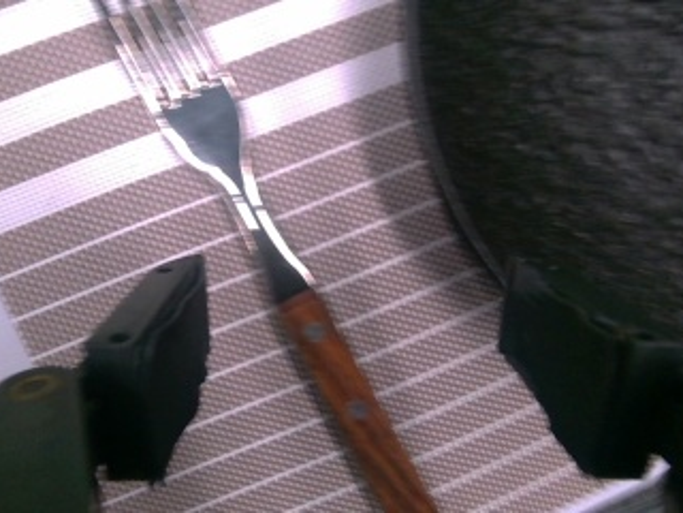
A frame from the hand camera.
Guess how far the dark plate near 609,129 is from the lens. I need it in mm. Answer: About 145 mm from the camera.
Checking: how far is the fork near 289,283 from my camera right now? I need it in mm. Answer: Looks like 141 mm.
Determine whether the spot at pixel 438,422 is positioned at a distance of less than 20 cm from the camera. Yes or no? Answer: Yes
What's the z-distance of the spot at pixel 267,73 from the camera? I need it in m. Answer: Close to 0.137 m.
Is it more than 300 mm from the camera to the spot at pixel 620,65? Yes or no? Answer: No
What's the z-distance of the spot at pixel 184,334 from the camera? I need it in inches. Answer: 3.1 in.
